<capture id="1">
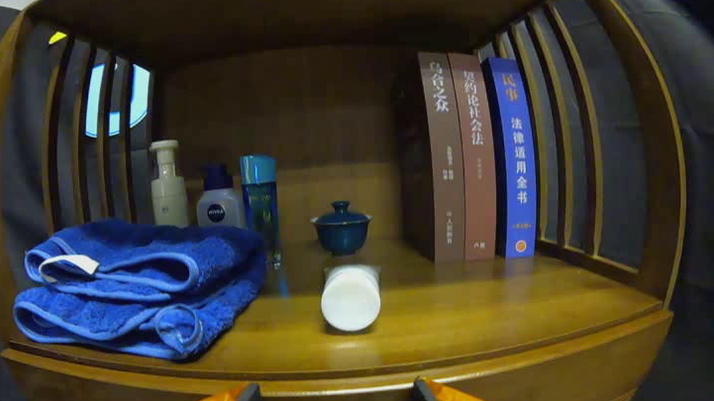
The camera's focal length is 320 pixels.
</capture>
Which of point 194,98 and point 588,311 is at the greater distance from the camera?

Out of point 194,98 and point 588,311, the one further from the camera is point 194,98.

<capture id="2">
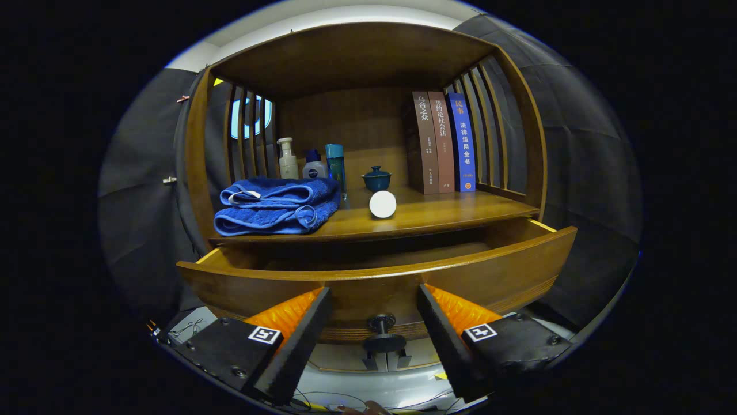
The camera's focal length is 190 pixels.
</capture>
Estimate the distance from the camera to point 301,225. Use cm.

The camera is separated from point 301,225 by 22.9 cm.

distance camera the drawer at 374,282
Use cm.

From the look of it, the drawer at 374,282 is 13.9 cm from the camera.

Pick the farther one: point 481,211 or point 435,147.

Between point 481,211 and point 435,147, the greater distance from the camera belongs to point 435,147.

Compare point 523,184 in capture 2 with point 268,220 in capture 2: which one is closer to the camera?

In the comparison between point 523,184 in capture 2 and point 268,220 in capture 2, the closer to the camera is point 268,220 in capture 2.

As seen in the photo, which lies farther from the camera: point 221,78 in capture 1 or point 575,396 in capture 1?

Of point 221,78 in capture 1 and point 575,396 in capture 1, the one with the larger depth is point 221,78 in capture 1.

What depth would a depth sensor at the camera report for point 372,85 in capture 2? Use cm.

From the lens, point 372,85 in capture 2 is about 42.9 cm away.

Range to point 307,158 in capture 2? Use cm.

The distance between the lens and point 307,158 in capture 2 is 41.4 cm.

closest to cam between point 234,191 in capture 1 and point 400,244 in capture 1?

Between point 234,191 in capture 1 and point 400,244 in capture 1, the one closer to the camera is point 234,191 in capture 1.

